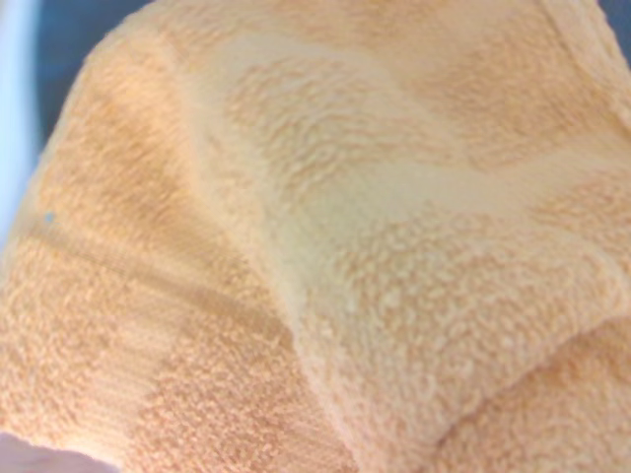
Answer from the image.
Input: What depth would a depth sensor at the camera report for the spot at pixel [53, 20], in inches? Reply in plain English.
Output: The camera is 7.4 in from the spot at pixel [53, 20].
